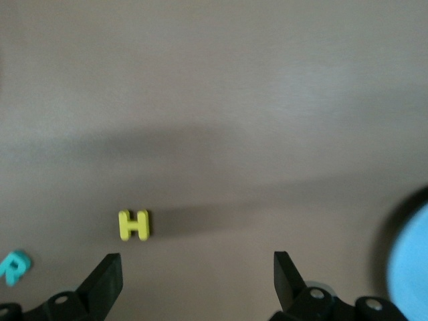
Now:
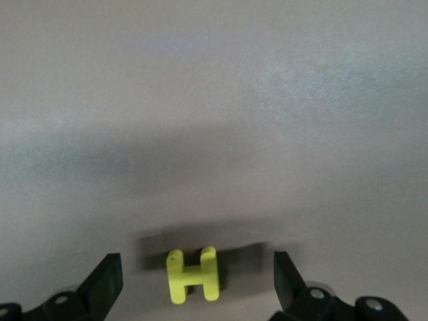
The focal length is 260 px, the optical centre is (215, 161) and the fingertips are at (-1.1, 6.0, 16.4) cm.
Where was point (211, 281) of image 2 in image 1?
[143, 229]
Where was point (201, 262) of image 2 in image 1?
[138, 217]
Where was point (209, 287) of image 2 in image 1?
[142, 233]
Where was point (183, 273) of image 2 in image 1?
[127, 222]
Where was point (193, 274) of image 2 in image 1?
[133, 223]
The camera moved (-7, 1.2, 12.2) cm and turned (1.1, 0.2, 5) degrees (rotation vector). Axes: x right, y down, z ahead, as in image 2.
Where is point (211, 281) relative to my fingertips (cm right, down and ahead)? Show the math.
Same point in image 1: (143, 229)
Lens distortion: small
Corrected for the turn = (143, 229) rotated by (-1.1, -0.2, -5) degrees = (148, 241)
Disparity in x = 148 - 211 = -63 px
Pixels from centre = 148 - 215 = -67 px
Depth = (focal length × move right - pixels from centre × move ahead) / disparity = (260 × (-7) - (-67) × 12.2) / (-63) = (-1820 - (-817.4)) / (-63) = -1002.6 / (-63) = 15.9 cm
Right of the camera = (x - centre x) × depth / focal length = (211 - 215) × 15.9 / 260 = -0.2 cm
Down from the camera = (y - centre y) × depth / focal length = (281 - 161) × 15.9 / 260 = 7.3 cm
From the fingertips = (right, down, depth) - fingertips = (-0.2, 7.3, 15.9) - (-1.1, 6.0, 16.4) = (0.9, 1.3, -0.5) cm
Between the fingers? maybe
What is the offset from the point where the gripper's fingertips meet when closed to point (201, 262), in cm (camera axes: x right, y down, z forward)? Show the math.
Same point in image 1: (138, 217)
Lens distortion: small
Corrected for the turn = (138, 217) rotated by (-1.1, -0.2, -5) degrees = (142, 229)
Disparity in x = 142 - 201 = -59 px
Pixels from centre = 142 - 215 = -73 px
Depth = (focal length × move right - pixels from centre × move ahead) / disparity = (260 × (-7) - (-73) × 12.2) / (-59) = (-1820 - (-890.6)) / (-59) = -929.4 / (-59) = 15.8 cm
Right of the camera = (x - centre x) × depth / focal length = (201 - 215) × 15.8 / 260 = -0.9 cm
Down from the camera = (y - centre y) × depth / focal length = (262 - 161) × 15.8 / 260 = 6.1 cm
From the fingertips = (right, down, depth) - fingertips = (-0.9, 6.1, 15.8) - (-1.1, 6.0, 16.4) = (0.2, 0.1, -0.6) cm
Between the fingers? yes
